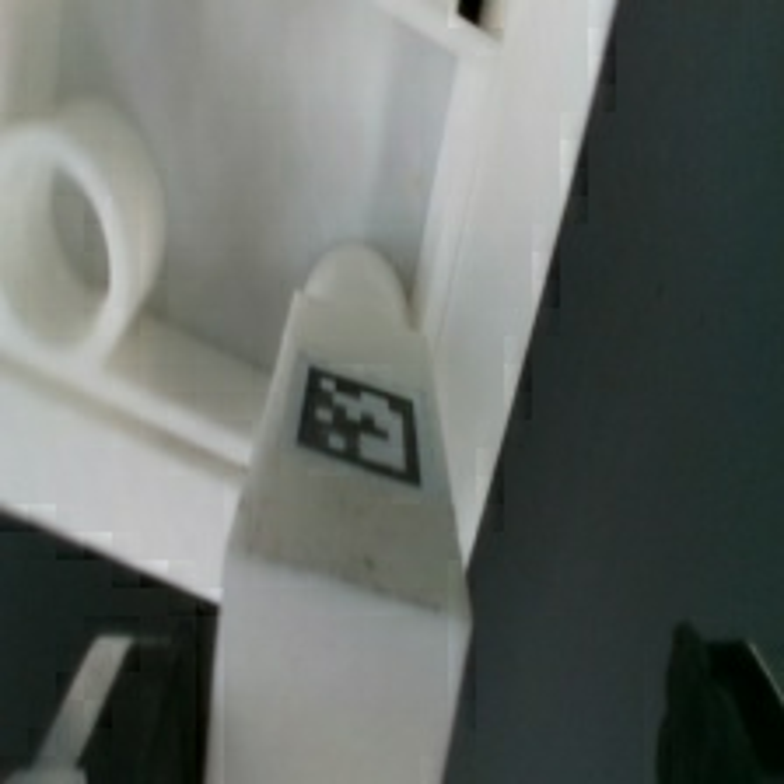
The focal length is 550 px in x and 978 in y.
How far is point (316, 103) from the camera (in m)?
0.143
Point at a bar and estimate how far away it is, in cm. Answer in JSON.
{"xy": [351, 456], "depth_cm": 8.7}
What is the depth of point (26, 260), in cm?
13.2
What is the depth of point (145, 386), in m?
0.133
